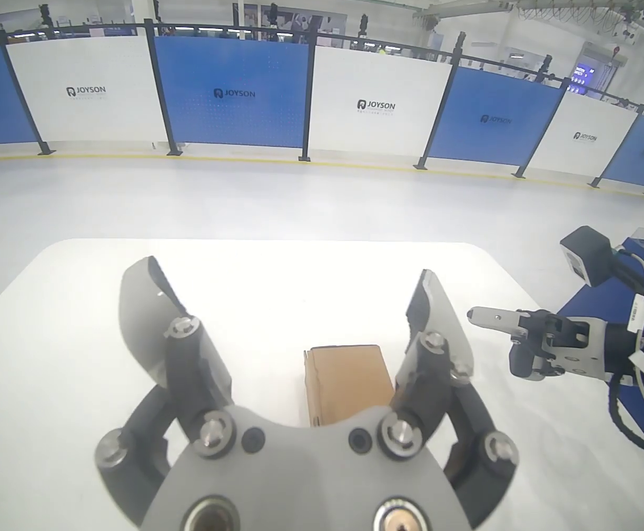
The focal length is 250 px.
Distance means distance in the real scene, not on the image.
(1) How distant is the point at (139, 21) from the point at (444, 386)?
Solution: Around 12.0 ft.
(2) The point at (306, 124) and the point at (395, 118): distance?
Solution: Estimated: 3.3 ft.
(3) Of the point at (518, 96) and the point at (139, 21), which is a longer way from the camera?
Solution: The point at (518, 96) is further.
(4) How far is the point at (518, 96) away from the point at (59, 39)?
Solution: My estimate is 15.6 ft.
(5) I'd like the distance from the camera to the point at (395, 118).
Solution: Around 9.3 ft.
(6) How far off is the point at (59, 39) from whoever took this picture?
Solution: That's 6.5 ft.
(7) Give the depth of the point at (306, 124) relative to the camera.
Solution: Roughly 9.2 ft from the viewpoint.
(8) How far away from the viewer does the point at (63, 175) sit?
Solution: Around 7.4 ft.
